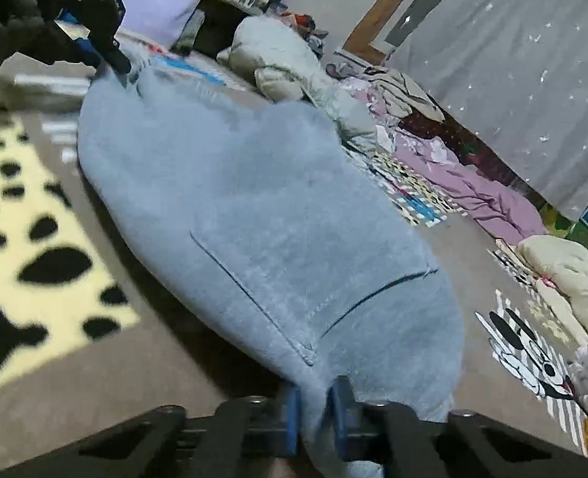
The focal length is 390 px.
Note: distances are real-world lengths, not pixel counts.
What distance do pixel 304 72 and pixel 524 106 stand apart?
114.6 cm

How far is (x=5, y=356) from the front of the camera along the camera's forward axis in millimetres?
112

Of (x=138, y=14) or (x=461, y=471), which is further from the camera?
(x=138, y=14)

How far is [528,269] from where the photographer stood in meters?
1.052

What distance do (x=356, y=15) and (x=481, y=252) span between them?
5.336 ft

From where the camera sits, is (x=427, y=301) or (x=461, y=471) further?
(x=427, y=301)

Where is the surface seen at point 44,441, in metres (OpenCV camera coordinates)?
(-0.084, 0.062, 0.097)

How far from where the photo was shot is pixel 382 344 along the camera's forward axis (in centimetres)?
13.6

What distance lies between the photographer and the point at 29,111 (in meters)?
0.256

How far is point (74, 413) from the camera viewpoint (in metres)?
0.113

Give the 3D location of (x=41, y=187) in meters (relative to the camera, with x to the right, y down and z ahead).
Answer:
(-0.149, -0.035, 0.198)

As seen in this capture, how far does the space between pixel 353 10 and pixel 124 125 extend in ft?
6.693

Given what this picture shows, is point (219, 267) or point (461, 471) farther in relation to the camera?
point (219, 267)

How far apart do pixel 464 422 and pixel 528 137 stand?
1.780 meters

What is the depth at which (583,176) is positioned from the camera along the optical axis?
1.353 metres

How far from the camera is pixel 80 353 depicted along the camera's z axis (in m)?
0.135

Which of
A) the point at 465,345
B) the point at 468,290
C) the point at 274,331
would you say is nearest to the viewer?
the point at 274,331

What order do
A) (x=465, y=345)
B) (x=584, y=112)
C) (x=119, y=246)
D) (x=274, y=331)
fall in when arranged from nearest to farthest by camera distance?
(x=274, y=331) → (x=119, y=246) → (x=465, y=345) → (x=584, y=112)

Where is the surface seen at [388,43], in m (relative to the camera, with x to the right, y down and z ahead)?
(0.473, -1.035, 1.838)

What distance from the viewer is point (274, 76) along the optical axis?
861mm

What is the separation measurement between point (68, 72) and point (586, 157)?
5.800ft

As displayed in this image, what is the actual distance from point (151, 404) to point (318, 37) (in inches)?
84.81

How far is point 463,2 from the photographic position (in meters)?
1.518
